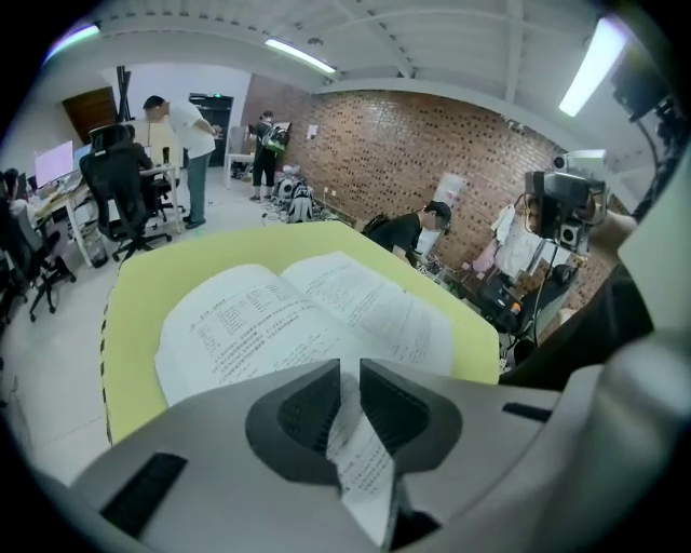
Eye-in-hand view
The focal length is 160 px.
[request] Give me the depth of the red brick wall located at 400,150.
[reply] 6.9ft
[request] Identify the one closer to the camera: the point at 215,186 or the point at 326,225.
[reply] the point at 326,225
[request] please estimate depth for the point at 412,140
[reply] 6.3ft
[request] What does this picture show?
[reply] A wide-angle view from a gripper holds a page of paper near an open book on a table, with people, desks and equipment in a workroom behind.
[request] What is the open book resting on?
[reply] The open book is on a yellow-green tabletop.
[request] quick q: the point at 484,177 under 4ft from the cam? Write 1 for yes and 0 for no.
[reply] 0
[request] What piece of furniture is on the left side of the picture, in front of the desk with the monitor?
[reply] A black office chair
